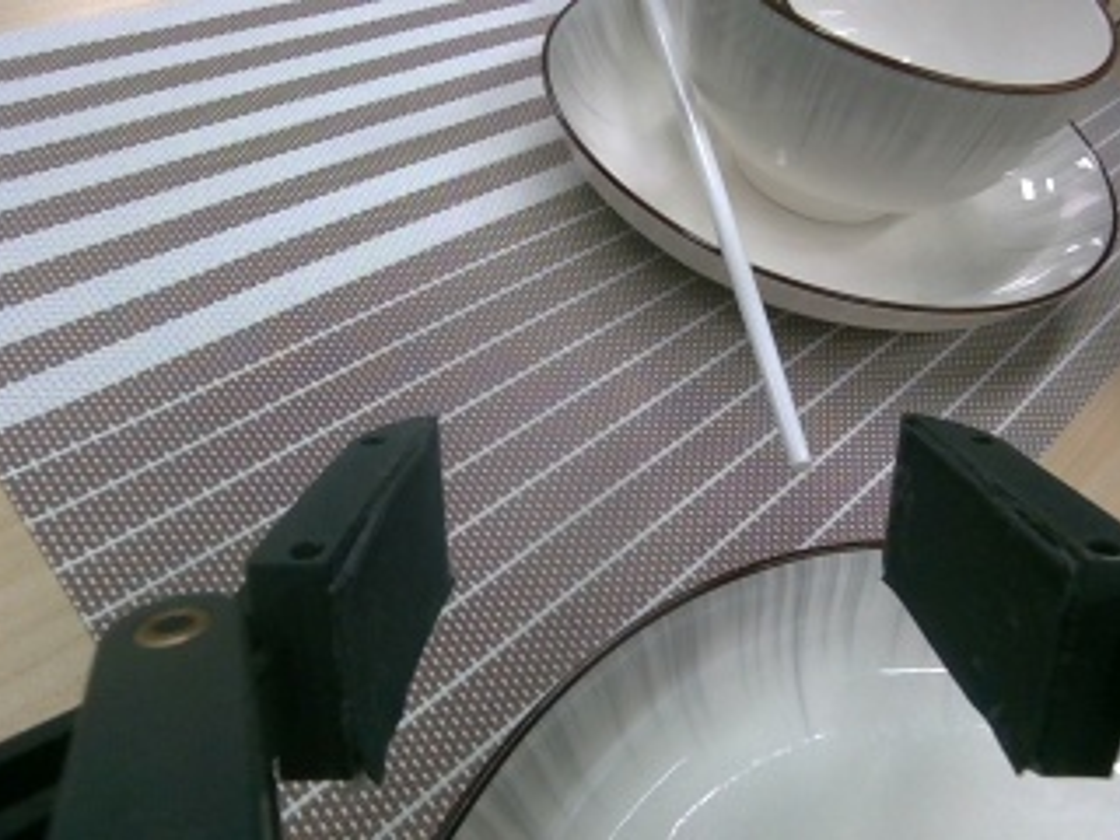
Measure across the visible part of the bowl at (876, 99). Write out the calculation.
True size ≈ 9.0 cm
Edge pixels: (705, 110), (1072, 110)
Apparent size = 1072 − 705 = 367 px
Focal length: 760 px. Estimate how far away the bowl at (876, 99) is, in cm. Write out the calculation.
Depth = focal length × true size ÷ apparent size = 760 × 9.0 ÷ 367 = 18.6 cm
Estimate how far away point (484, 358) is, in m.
0.192
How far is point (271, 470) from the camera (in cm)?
16.4
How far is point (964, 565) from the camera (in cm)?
8.4
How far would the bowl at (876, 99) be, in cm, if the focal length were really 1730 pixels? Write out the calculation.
Depth = focal length × true size ÷ apparent size = 1730 × 9.0 ÷ 367 = 42.4 cm
